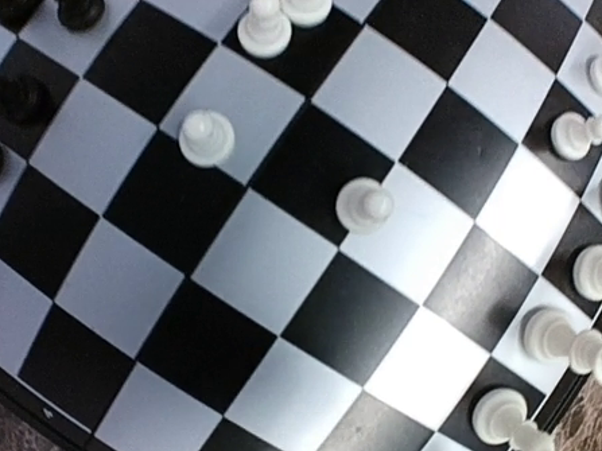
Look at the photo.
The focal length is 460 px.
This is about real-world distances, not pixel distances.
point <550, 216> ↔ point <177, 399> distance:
14 cm
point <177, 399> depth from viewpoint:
13 cm
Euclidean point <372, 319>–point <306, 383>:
3 cm
